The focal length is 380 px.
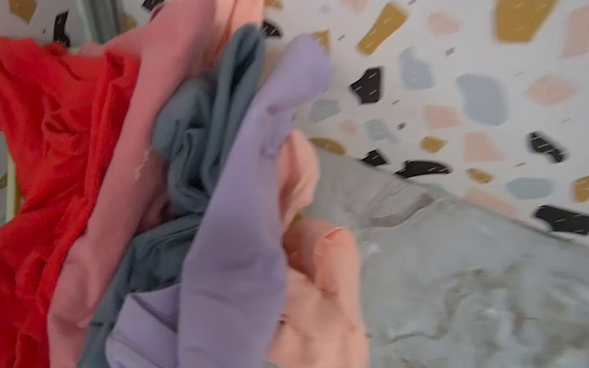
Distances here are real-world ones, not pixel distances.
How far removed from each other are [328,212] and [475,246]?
5.84 inches

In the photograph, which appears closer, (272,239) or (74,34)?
(272,239)

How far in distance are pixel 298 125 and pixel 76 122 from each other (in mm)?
279

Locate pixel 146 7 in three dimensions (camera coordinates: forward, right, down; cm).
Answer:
(38.9, -16.0, -17.6)

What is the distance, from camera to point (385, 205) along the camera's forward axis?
1.373 ft

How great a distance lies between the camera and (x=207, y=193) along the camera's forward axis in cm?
21.2

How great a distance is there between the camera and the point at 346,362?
226 mm

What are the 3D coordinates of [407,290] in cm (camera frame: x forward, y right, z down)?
(37.0, 10.0, 9.2)

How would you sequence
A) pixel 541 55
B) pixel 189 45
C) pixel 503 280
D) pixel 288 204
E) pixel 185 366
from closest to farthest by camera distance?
pixel 185 366 < pixel 189 45 < pixel 288 204 < pixel 541 55 < pixel 503 280

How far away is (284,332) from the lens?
227 mm

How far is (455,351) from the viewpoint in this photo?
34.8 centimetres

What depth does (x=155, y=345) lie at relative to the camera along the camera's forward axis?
0.597 ft

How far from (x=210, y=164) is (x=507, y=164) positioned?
332 mm

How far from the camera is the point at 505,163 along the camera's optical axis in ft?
1.39

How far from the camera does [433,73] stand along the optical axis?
1.216 feet

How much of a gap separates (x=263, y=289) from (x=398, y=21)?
0.25m

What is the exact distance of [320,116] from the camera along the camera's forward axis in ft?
1.44

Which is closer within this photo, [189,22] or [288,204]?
[189,22]

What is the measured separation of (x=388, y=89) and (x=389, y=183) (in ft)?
0.32

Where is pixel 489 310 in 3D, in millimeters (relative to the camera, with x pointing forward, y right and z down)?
(377, 172, 107)

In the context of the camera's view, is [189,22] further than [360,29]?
No

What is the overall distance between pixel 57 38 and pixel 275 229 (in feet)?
1.01

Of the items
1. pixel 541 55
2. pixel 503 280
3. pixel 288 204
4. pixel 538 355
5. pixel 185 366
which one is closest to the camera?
pixel 185 366
